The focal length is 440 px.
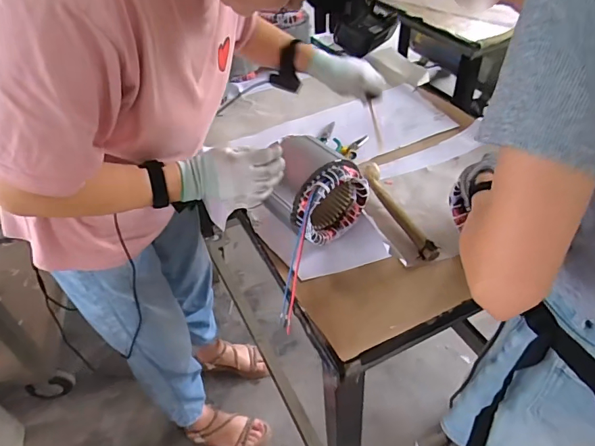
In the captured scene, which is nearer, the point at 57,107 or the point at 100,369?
the point at 57,107

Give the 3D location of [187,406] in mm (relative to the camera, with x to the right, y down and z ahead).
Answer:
(-300, 502, 1210)

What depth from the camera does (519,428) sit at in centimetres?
62.5

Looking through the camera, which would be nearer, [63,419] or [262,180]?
[262,180]

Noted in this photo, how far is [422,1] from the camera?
181.2 centimetres

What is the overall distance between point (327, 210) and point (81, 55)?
0.499m

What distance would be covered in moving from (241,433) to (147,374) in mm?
455

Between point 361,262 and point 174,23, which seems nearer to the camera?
point 174,23

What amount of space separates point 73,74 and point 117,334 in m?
0.640

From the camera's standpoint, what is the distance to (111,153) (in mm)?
626

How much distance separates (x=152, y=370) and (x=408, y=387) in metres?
0.912

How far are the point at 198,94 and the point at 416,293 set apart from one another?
470 mm

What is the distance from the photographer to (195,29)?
24.20 inches

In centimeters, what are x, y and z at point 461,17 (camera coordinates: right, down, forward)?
(63.6, -79.9, 171.8)

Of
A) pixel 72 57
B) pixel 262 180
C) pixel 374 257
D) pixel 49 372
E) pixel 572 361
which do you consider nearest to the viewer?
pixel 72 57

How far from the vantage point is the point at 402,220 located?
823 mm

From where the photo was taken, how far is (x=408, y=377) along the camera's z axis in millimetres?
1557

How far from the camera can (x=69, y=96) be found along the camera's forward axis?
47.1 cm

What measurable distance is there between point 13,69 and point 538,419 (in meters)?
0.754

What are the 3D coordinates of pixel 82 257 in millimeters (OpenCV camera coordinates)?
(-383, 61, 791)

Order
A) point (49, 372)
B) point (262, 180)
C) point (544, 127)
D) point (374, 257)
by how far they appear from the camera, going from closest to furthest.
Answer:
1. point (544, 127)
2. point (262, 180)
3. point (374, 257)
4. point (49, 372)

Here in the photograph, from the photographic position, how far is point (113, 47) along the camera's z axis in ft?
1.552

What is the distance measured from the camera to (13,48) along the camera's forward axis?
44.0 centimetres
